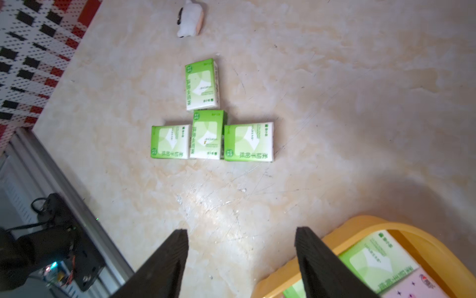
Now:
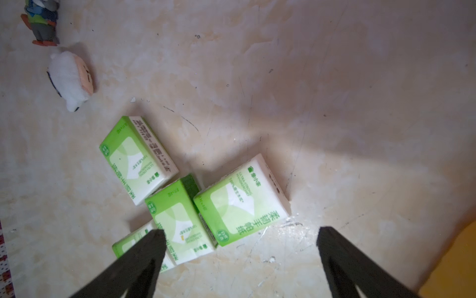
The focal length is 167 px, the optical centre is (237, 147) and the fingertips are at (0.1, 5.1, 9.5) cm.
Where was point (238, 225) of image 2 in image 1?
[241, 151]
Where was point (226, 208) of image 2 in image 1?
[241, 138]
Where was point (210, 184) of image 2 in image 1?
[237, 123]
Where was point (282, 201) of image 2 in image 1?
[272, 153]
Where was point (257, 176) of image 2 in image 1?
[268, 131]
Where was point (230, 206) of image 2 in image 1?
[244, 138]
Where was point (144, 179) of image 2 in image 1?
[202, 98]
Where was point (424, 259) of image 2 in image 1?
[326, 229]
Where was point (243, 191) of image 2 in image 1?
[255, 134]
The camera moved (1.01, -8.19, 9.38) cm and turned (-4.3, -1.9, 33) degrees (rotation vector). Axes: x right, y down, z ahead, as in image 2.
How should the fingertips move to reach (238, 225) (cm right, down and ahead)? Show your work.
In image 1: (241, 151)
Lens distortion: small
With the camera's turn undone = (241, 151) rotated by (4.3, 1.9, -33) degrees = (244, 135)
Parallax in y = 135 - 225 = -90 px
Pixels from centre = 135 - 147 = -12 px
Depth = (focal length · move down - pixels from centre · move ahead) / parallax = (167 · (-8.19) - (-12) · 9.38) / (-90) = (-1367.73 - (-112.56)) / (-90) = -1255.17 / (-90) = 13.9 cm
Right of the camera ≈ 0.0 cm
Down from the camera ≈ 6.1 cm
Offset = (right, down, depth) - fingertips = (0.0, 6.1, 13.9) - (0.1, 5.1, 9.5) = (-0.1, 1.0, 4.4) cm
Between the fingers? no
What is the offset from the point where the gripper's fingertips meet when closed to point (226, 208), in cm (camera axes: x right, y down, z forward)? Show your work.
In image 1: (241, 138)
Lens distortion: small
With the camera's turn undone = (241, 138) rotated by (4.3, 1.9, -33) degrees = (237, 124)
Parallax in y = 124 - 208 = -84 px
Pixels from centre = 124 - 147 = -23 px
Depth = (focal length · move down - pixels from centre · move ahead) / parallax = (167 · (-8.19) - (-23) · 9.38) / (-84) = (-1367.73 - (-215.74)) / (-84) = -1151.99 / (-84) = 13.7 cm
Right of the camera ≈ -0.9 cm
Down from the camera ≈ 4.7 cm
Offset = (right, down, depth) - fingertips = (-0.9, 4.7, 13.7) - (0.1, 5.1, 9.5) = (-1.0, -0.4, 4.2) cm
Between the fingers? no
